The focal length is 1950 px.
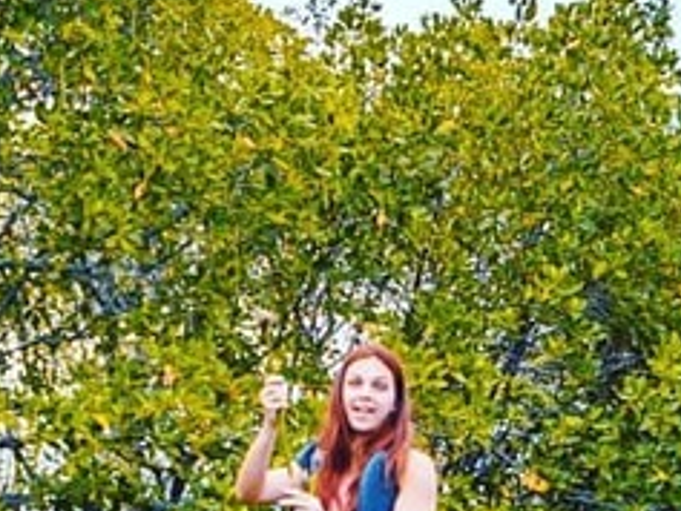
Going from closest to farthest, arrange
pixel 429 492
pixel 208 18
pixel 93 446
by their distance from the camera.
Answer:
pixel 429 492 → pixel 93 446 → pixel 208 18

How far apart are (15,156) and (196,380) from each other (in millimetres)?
2118

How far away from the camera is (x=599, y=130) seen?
13.8 m

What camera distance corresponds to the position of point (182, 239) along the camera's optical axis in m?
12.2

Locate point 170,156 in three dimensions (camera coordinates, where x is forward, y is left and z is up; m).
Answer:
(11.71, 1.02, 0.60)

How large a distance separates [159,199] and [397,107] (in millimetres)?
2060

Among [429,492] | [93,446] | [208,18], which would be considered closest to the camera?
[429,492]

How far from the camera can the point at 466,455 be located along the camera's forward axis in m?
13.1

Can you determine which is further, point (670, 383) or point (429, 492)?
point (670, 383)

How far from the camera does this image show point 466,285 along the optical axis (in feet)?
43.3

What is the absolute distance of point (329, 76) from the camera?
1316cm

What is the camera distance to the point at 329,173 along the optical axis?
1238 centimetres

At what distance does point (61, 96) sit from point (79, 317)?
1421mm

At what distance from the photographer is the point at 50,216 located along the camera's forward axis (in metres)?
11.9

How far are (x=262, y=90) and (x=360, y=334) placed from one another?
5.69 feet

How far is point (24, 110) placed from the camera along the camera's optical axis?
12.1m

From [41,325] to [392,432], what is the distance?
7.68m

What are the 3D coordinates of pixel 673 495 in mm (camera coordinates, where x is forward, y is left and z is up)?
(13422, -2211, -1610)

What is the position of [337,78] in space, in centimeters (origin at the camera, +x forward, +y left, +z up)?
(1314, 3, 118)

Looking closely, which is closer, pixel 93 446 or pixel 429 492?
pixel 429 492

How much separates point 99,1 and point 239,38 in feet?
5.67

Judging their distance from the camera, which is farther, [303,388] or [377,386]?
[303,388]

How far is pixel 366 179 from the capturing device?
12.6 m
